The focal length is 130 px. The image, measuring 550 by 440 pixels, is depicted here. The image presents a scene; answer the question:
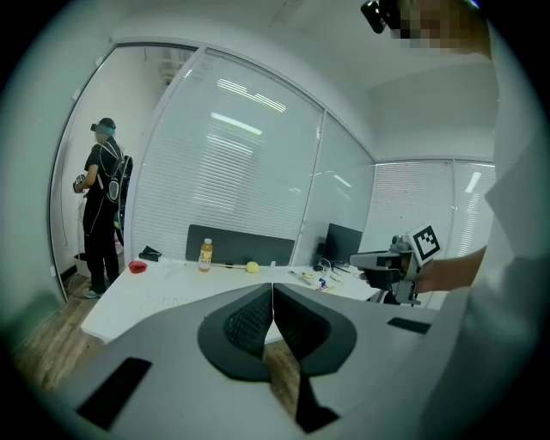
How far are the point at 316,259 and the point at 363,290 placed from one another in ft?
1.661

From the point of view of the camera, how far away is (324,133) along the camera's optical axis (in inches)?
40.60

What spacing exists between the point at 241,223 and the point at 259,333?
0.753 meters

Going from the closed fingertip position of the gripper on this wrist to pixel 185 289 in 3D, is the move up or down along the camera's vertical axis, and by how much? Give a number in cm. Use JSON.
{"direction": "down", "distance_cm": 24.5}

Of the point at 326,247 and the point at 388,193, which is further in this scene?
the point at 388,193

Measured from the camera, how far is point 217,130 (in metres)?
0.645

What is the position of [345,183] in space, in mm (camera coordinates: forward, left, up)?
(1247, -767, 396)

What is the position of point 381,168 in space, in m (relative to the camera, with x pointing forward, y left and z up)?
(1.470, -1.572, 0.748)

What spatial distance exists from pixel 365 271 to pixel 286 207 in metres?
0.765

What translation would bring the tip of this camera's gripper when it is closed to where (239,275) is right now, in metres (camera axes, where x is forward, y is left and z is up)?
(0.616, 0.207, -0.273)

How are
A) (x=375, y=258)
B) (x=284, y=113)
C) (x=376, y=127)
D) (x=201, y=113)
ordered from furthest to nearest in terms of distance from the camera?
(x=376, y=127)
(x=284, y=113)
(x=201, y=113)
(x=375, y=258)

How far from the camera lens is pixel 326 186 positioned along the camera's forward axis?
1.118 meters

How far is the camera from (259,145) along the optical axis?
78.0 cm

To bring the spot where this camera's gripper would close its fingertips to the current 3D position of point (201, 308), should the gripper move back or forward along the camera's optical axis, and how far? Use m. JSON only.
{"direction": "back", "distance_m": 0.048}

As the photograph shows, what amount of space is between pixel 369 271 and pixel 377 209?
1.788 m

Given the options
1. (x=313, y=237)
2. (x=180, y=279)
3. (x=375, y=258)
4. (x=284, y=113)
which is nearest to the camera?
(x=375, y=258)

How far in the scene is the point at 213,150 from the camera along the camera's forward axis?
2.163 ft

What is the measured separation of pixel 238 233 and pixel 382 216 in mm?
1777

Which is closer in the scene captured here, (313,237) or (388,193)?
(313,237)

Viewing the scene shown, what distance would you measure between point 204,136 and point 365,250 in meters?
2.095

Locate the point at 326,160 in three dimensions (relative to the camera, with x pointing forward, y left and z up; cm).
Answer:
(107.7, -48.9, 55.5)

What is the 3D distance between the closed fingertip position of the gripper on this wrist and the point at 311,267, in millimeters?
1123

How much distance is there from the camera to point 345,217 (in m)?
1.324

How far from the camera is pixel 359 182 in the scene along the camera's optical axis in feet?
4.544

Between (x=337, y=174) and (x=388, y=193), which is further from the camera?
(x=388, y=193)

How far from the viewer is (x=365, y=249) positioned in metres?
1.530

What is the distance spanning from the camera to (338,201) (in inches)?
48.30
